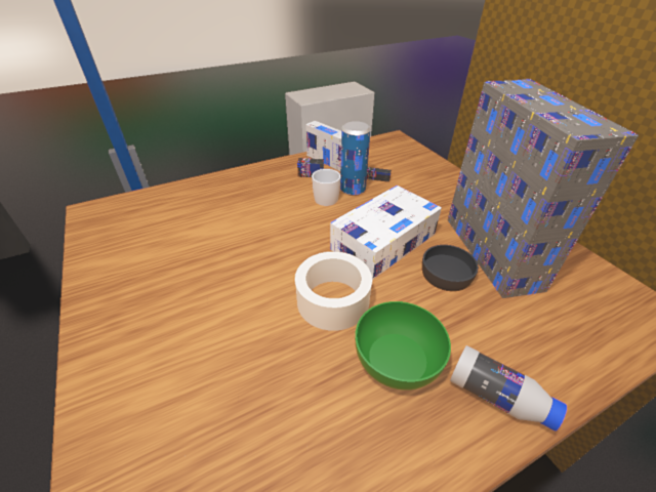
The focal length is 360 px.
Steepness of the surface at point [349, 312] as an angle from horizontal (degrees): 90°
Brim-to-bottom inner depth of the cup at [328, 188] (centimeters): 4.8 cm
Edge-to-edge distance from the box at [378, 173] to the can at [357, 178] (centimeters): 2.0 cm
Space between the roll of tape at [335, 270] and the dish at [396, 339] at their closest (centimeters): 1.6 cm
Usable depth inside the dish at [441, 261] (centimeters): 1.9 cm
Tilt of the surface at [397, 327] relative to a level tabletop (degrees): 48°
